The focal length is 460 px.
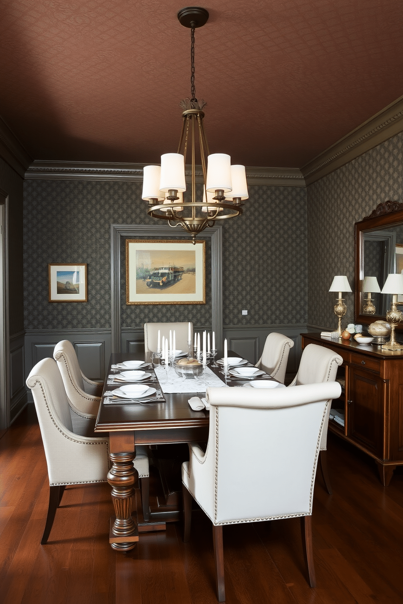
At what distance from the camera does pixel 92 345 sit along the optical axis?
19.0 feet

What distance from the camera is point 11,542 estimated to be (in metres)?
2.52

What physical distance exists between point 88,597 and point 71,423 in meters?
1.05

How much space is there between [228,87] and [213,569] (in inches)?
128

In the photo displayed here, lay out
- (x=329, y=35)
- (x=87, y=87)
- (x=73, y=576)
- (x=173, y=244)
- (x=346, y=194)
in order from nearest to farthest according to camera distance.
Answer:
(x=73, y=576) → (x=329, y=35) → (x=87, y=87) → (x=346, y=194) → (x=173, y=244)

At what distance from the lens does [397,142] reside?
13.0 ft

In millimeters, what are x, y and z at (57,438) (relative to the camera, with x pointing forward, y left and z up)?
(2428, 759, -718)

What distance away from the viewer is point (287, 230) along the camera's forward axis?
20.1 ft

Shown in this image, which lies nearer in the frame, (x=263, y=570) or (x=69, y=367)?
(x=263, y=570)

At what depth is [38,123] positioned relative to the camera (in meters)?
4.33

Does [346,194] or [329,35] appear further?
[346,194]

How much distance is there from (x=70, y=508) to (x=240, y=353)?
3.44 m

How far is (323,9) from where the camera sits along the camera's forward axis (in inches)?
103

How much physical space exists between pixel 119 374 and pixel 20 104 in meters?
2.47

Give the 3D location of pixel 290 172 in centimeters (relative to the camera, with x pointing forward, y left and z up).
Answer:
(600, -116, 169)

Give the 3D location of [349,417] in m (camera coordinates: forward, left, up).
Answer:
(3.79, -1.22, -0.95)

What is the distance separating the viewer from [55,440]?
7.96 feet

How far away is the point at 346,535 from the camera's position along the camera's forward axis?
2592 millimetres

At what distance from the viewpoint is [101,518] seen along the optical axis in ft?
9.25

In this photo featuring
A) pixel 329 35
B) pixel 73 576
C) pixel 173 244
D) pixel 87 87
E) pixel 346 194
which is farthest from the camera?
pixel 173 244

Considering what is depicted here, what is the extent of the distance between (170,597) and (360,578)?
2.96 ft

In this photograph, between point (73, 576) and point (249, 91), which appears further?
point (249, 91)

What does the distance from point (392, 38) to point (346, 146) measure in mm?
1896
